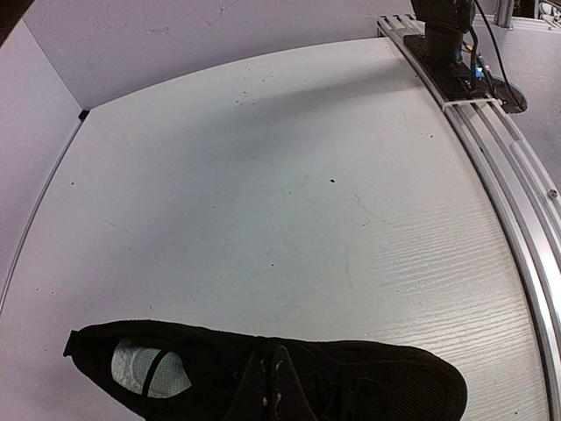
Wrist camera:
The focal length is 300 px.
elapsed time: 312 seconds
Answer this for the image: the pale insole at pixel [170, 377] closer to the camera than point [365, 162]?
yep
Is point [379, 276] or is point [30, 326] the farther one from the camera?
point [30, 326]
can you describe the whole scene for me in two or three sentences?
a black shoe lies on its own along the near edge of a white table, with a pale insole showing inside it. metal rails run along the right side, with some black equipment and cables mounted at the top right. plain pale walls surround the back and left of the table, and the surface has a few small dark specks on it.
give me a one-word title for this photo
shoe
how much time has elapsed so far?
312 seconds have elapsed.
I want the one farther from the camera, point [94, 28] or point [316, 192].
point [94, 28]
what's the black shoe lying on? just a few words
a white tabletop
